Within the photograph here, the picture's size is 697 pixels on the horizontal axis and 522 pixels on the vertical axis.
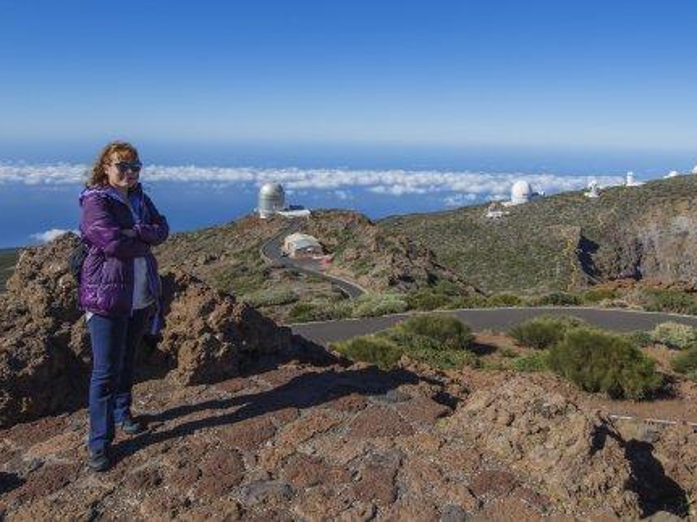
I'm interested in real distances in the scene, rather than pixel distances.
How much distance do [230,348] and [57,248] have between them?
1795 millimetres

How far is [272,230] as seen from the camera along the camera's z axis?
51480mm

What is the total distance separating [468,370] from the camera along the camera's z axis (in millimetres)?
8582

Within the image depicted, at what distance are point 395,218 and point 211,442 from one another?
2432 inches

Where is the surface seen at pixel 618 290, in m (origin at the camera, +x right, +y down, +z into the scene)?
(10.09, 1.09, 23.64)

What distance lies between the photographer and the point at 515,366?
10062 millimetres

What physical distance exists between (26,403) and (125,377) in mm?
836

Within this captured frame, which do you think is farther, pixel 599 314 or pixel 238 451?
pixel 599 314

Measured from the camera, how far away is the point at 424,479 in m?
4.11

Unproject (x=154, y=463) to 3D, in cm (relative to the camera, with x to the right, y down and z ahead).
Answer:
(-124, 131, 437)

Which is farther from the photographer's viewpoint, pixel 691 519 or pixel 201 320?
pixel 201 320

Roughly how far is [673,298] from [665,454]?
1693 centimetres

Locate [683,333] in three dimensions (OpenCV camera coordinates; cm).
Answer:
(684, 149, 1280)

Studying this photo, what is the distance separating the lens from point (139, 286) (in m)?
4.59

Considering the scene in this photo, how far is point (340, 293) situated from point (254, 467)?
74.4 ft

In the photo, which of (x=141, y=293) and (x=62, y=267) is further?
(x=62, y=267)

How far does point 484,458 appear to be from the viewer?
4.34 metres

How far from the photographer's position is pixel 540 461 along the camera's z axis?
418 cm

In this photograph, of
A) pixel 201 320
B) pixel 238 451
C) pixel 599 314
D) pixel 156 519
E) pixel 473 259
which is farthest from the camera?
pixel 473 259

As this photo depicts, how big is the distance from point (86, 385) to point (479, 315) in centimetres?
1330

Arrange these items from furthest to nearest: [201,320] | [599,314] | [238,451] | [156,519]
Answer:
[599,314] → [201,320] → [238,451] → [156,519]

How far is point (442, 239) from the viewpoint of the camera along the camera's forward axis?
1944 inches

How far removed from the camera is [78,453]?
450 centimetres
